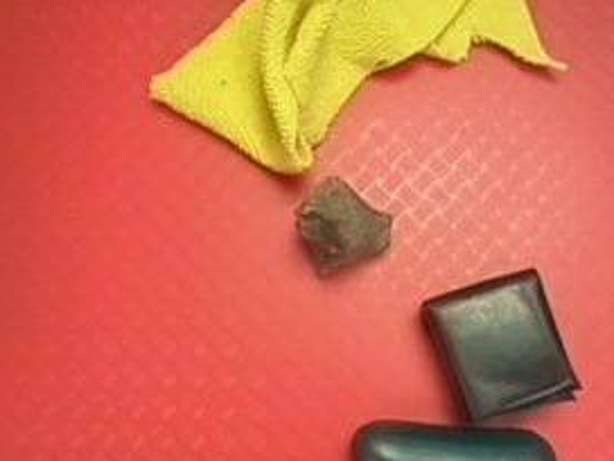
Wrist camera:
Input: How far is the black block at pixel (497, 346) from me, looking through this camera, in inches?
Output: 10.6
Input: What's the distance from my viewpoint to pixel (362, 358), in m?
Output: 0.289
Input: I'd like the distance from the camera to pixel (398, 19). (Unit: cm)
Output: 30.6
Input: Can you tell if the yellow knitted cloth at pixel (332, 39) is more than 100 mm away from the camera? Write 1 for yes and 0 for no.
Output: 1
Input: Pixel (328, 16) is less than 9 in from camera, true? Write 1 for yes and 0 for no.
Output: 0
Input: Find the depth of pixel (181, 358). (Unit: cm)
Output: 29.3
